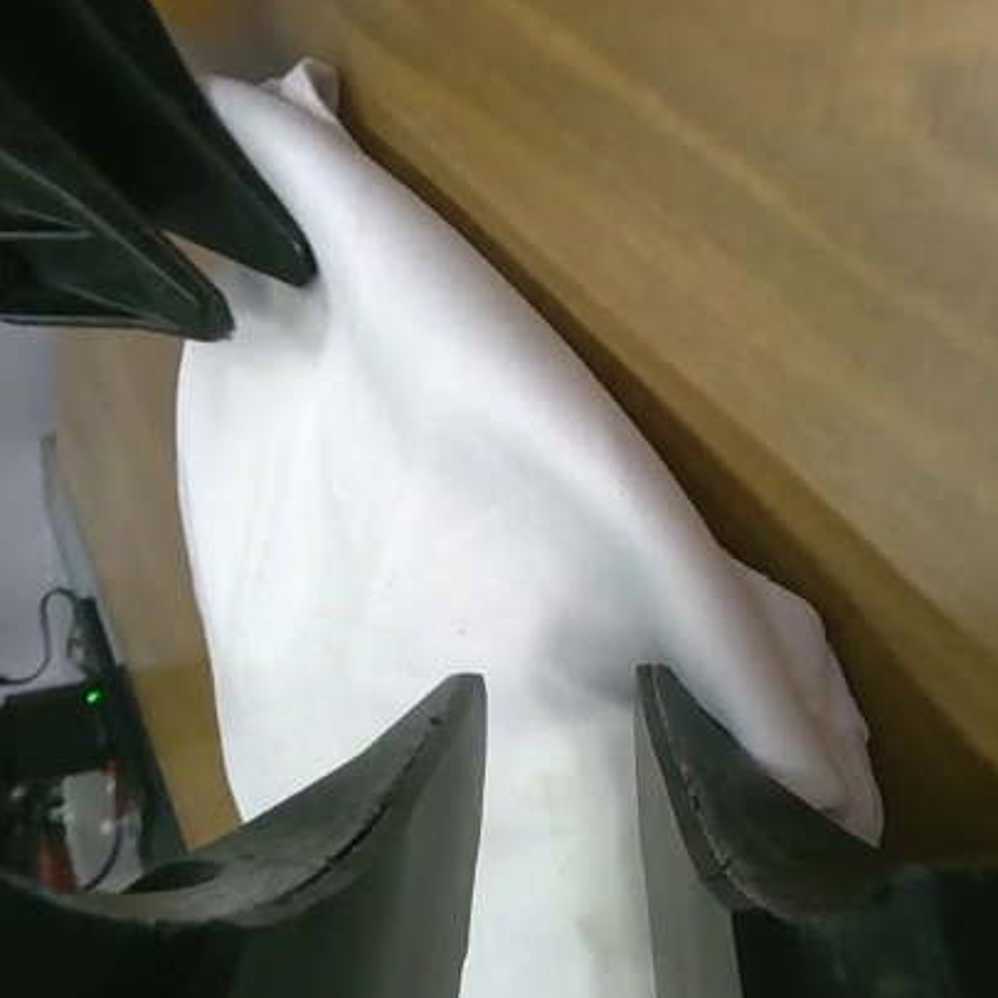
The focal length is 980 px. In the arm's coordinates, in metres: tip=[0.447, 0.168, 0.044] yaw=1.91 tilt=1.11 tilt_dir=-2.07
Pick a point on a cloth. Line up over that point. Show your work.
Cloth: pixel (422, 496)
Going straight down, the gripper lands at: (604, 683)
Gap right in the image ≈ -0.056 m
Gap up in the image ≈ 0.027 m
Image right, in the arm's axes = (cos(yaw), sin(yaw)) = (cos(1.91), sin(1.91)) = (-0.333, 0.943)
Image up, in the arm's axes = (-sin(yaw), cos(yaw)) = (-0.943, -0.333)
Move = gap right * image right + gap up * image up = -0.056 * (-0.333, 0.943) + 0.027 * (-0.943, -0.333) = (-0.007, -0.062) m
Target = tip + move = (0.447, 0.168) + (-0.007, -0.062) = (0.440, 0.106) m
Distance to move = sqrt((-0.007)^2 + (-0.062)^2) = 0.062 m
Already lined up (within 0.02 m)? 0.062 >= 0.02, so no
